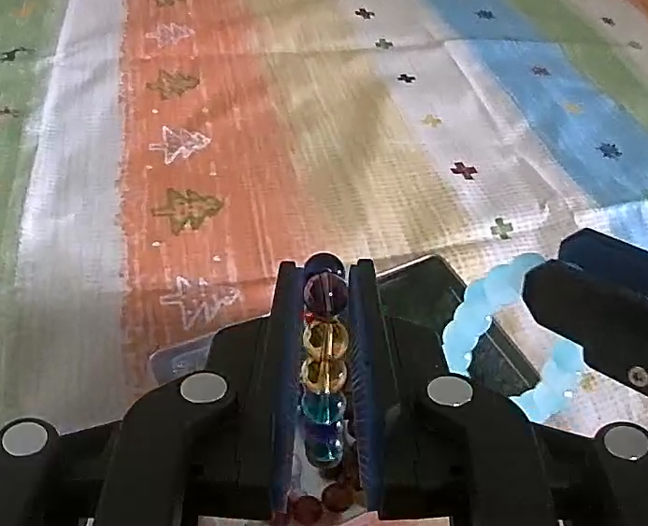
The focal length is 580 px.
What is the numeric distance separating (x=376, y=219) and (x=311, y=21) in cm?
24.8

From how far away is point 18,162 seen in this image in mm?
352

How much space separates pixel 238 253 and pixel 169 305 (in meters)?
0.053

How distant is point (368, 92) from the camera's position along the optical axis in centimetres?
44.5

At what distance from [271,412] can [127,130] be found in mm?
352

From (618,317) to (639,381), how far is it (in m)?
0.016

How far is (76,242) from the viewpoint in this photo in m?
0.321

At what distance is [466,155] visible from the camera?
1.343ft

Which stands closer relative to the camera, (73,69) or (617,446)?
(617,446)

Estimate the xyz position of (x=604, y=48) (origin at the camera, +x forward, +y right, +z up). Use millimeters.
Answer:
(560, 320, 229)

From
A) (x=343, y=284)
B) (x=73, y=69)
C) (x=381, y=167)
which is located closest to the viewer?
(x=343, y=284)

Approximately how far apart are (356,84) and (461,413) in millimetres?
406

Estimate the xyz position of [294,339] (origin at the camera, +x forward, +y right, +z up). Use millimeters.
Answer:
(98, -5, -13)

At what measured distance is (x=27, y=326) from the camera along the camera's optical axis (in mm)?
279

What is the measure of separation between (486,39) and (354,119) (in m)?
0.209

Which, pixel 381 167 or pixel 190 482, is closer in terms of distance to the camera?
pixel 190 482

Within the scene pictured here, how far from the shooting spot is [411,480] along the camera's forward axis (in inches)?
2.87

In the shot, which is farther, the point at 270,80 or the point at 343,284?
the point at 270,80

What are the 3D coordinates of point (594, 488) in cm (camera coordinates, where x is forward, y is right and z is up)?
(6.8, 3.6, -3.2)

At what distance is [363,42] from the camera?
0.494 meters

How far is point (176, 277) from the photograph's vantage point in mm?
318

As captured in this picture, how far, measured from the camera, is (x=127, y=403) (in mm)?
265

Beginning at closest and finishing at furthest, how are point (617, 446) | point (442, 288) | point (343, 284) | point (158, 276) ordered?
point (617, 446), point (343, 284), point (442, 288), point (158, 276)
